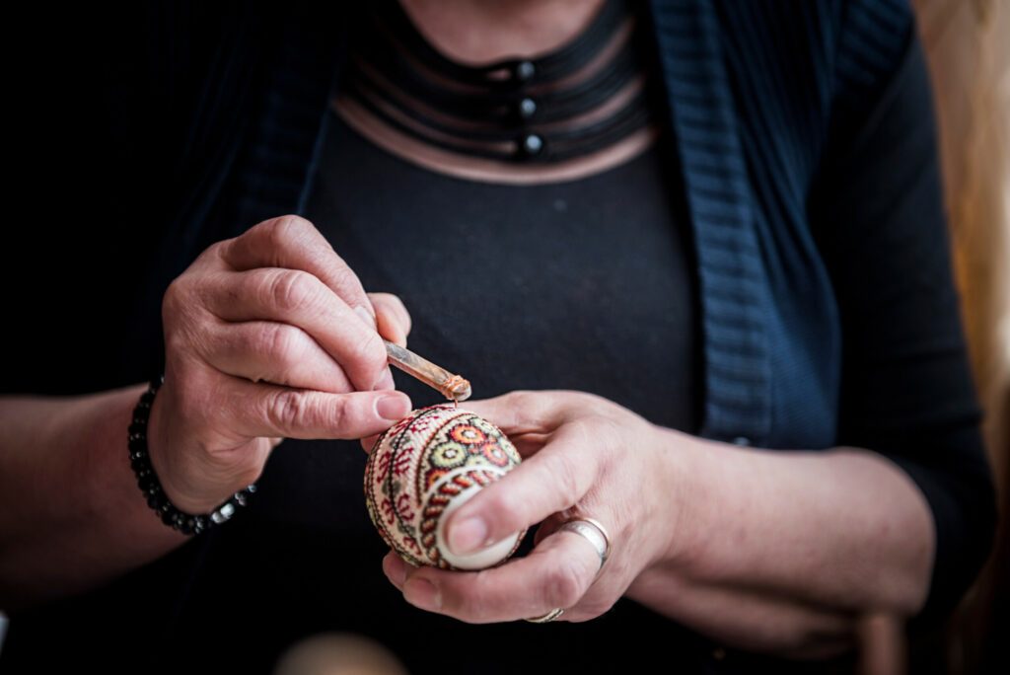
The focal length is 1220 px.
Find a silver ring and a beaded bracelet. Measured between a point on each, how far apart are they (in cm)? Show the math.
Silver ring: pixel (591, 537), depth ≈ 34.7 cm
Beaded bracelet: pixel (155, 484), depth ≈ 40.6 cm
Offset across the image ≈ 14.1 cm
Depth offset = 40.6 - 34.7 = 5.9 cm
Distance = √(offset across the image² + depth offset²) = √(14.1² + 5.9²) = 15.3 cm
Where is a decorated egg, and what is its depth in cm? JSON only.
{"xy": [435, 482], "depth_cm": 35.5}
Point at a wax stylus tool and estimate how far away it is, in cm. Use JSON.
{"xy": [428, 373], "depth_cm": 37.8}
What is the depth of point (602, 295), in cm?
45.6
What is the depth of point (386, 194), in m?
0.453
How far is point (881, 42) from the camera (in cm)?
50.5
